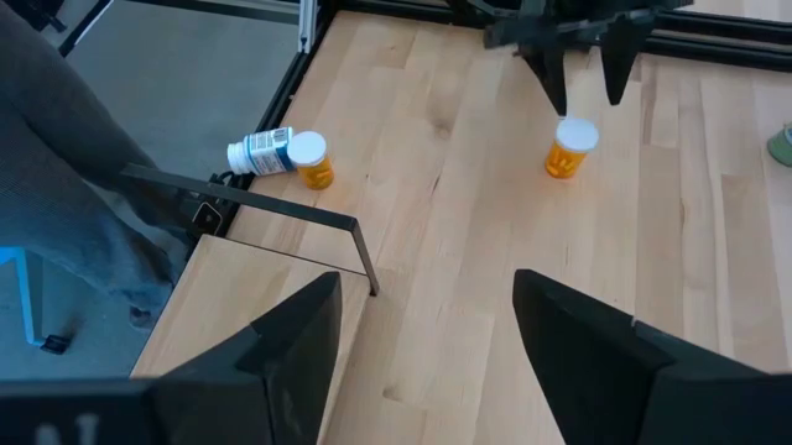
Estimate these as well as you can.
[request] Looking at the image, is the white cap at (569, 147) situated on the gripper's left or right?
[reply] Hmm, right.
[request] If the hand keeps moving straight where it points, how far until the fingertips are level with the white cap at (569, 147), in centimeters?
[reply] About 34.1 cm.
